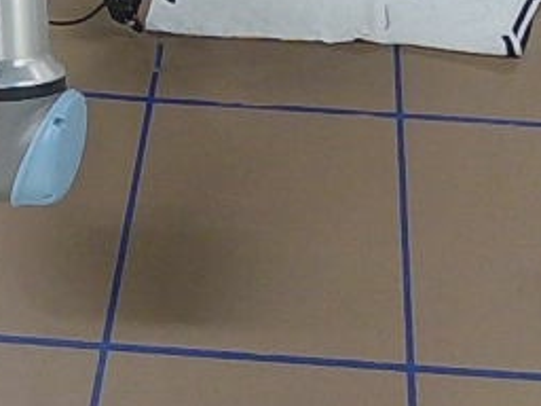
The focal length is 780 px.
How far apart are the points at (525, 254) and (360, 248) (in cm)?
23.2
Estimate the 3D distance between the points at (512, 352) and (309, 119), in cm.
44.9
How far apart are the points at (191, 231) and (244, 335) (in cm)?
17.1
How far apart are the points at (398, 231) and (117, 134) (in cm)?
45.4
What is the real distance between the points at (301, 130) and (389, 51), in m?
0.220
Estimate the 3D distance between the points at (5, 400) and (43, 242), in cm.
22.1
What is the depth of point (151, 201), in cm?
115.0
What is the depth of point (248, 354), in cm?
101.6
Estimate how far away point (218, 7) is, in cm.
136.9
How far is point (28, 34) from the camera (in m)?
0.733
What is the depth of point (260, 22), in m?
1.350
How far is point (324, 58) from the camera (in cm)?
130.2
